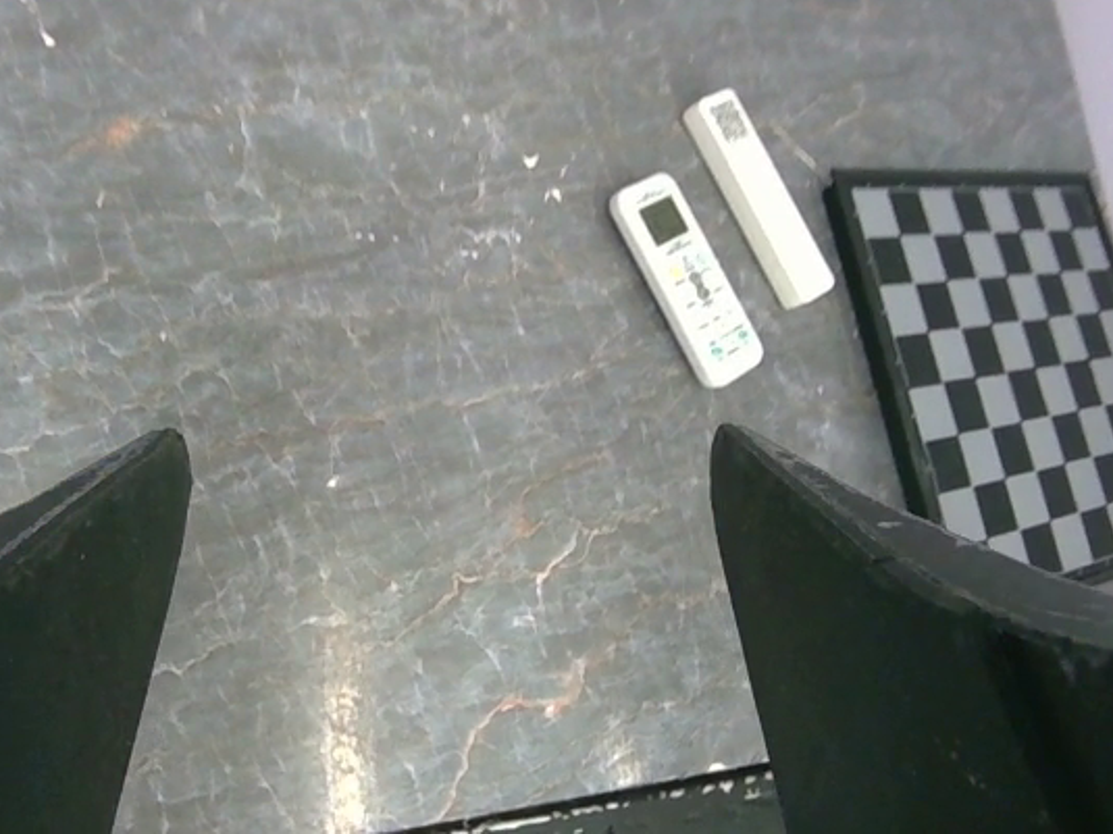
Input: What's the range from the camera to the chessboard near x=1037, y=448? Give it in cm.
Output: The camera is 63.8 centimetres from the chessboard near x=1037, y=448.
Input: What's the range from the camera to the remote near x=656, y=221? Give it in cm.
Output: The camera is 54.3 centimetres from the remote near x=656, y=221.
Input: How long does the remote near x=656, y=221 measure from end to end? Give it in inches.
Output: Best guess, 5.1 inches.
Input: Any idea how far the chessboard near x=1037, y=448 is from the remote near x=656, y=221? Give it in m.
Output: Around 0.343 metres.
